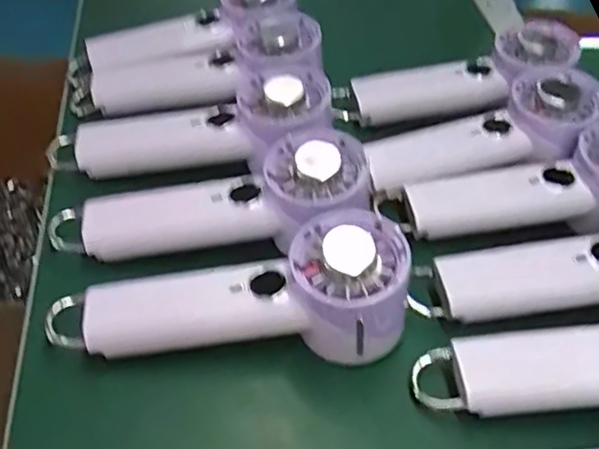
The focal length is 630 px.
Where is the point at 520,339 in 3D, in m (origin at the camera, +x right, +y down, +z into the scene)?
(0.119, 0.062, 0.344)

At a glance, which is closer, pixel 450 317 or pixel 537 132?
pixel 450 317

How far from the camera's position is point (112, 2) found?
726 millimetres

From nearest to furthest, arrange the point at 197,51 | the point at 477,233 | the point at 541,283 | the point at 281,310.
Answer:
1. the point at 281,310
2. the point at 541,283
3. the point at 477,233
4. the point at 197,51

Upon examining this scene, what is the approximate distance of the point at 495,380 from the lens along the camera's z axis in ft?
1.088

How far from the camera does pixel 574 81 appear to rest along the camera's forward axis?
1.489ft

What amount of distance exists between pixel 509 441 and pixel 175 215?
0.742 ft

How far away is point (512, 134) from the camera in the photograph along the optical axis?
44.5cm

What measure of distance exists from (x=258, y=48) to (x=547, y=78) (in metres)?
0.210

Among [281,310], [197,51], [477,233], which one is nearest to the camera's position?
[281,310]

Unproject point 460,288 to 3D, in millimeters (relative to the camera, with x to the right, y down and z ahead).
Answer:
(93, 37, 368)

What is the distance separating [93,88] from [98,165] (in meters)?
0.083

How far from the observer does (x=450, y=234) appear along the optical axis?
416 mm

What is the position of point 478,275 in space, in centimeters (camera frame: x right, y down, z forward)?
(10.6, 3.0, 37.5)

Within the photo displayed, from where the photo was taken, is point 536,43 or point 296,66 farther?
point 536,43

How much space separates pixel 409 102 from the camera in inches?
19.27

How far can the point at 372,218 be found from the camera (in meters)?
0.352

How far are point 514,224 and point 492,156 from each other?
0.176 feet

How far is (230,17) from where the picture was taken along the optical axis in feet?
1.637

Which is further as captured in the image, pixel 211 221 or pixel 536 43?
pixel 536 43

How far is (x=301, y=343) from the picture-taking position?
350 millimetres

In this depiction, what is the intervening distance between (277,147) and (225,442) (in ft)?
0.574

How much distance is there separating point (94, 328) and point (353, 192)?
0.160m
